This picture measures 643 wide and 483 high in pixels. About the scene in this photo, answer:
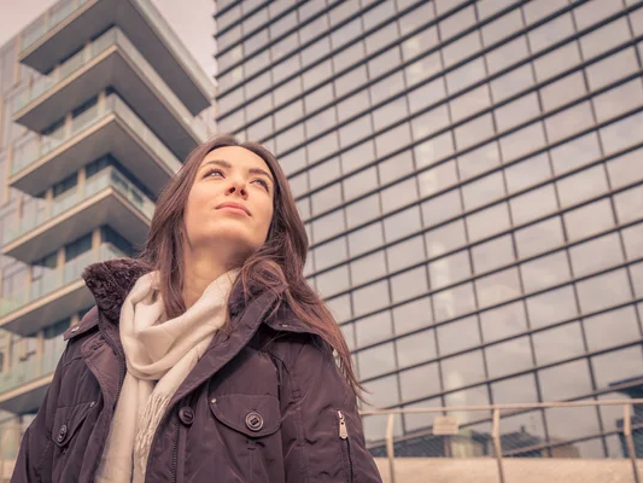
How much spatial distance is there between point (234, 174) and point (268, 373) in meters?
0.88

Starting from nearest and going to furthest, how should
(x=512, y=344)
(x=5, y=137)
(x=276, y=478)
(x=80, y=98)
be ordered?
(x=276, y=478)
(x=512, y=344)
(x=80, y=98)
(x=5, y=137)

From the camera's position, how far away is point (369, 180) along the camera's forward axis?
27123mm

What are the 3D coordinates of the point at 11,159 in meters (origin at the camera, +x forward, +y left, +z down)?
(30.73, 13.38, -3.51)

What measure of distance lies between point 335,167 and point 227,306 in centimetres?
2641

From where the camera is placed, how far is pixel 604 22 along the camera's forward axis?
22930 mm

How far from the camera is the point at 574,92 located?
75.6ft

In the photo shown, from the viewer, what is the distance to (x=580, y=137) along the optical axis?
22.6 meters

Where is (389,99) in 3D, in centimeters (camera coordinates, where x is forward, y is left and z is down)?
(2762, -262, -550)

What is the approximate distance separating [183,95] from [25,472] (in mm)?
29222

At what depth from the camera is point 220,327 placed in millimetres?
2164

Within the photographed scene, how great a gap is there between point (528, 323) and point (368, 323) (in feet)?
19.1

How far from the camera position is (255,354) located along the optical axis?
6.79ft

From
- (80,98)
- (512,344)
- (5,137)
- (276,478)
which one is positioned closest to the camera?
(276,478)

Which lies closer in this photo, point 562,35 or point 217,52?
point 562,35

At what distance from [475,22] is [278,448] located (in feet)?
86.3

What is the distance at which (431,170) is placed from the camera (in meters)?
25.5

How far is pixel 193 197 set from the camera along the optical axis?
8.41 feet

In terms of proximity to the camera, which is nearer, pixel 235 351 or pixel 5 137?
pixel 235 351

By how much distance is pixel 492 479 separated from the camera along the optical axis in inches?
324

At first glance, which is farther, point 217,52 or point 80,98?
point 217,52

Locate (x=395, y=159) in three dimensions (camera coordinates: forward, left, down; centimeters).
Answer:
(2672, -276, -306)

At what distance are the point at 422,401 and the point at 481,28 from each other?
44.4 feet
